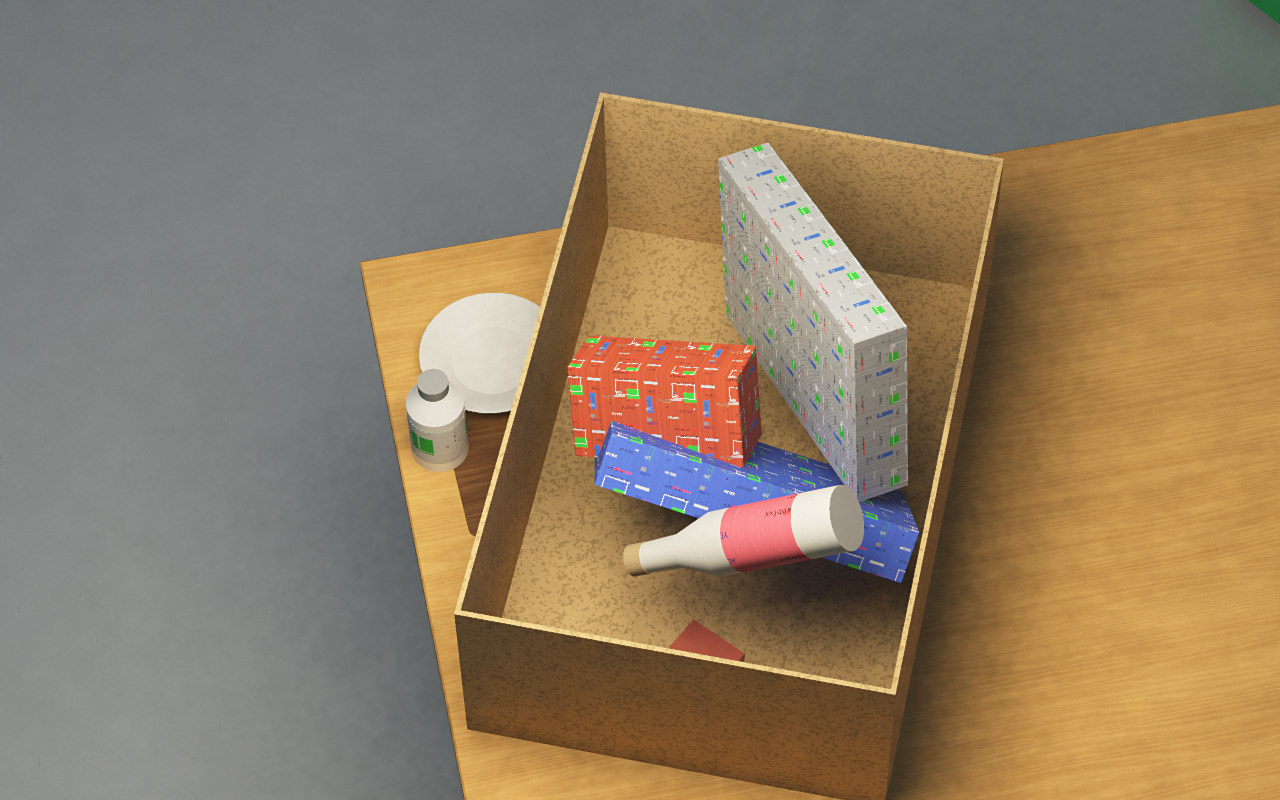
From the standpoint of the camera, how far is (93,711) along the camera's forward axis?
170.59 inches

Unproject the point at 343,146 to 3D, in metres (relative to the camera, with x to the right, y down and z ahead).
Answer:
(-0.386, -0.330, 4.781)

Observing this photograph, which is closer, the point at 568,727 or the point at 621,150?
the point at 568,727

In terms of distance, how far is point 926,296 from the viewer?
12.233 feet

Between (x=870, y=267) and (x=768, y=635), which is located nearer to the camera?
(x=768, y=635)

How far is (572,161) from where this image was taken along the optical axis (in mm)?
4763

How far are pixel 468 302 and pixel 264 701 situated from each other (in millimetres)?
817

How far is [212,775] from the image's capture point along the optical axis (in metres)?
4.285

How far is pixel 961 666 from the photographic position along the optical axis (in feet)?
11.480

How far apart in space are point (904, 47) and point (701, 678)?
5.747ft

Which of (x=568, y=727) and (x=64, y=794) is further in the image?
(x=64, y=794)

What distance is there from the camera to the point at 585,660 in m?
3.305

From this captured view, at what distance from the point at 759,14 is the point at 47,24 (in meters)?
0.949

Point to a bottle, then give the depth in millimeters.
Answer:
[437, 422], 3554 millimeters

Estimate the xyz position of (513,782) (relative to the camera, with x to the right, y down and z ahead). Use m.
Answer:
(-0.118, 0.358, 3.438)

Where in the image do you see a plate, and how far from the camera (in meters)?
(481, 347), 3.700 meters

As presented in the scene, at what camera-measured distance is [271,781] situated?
427.9cm

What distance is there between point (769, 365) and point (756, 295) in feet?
0.245

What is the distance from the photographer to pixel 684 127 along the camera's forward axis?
361.3 cm
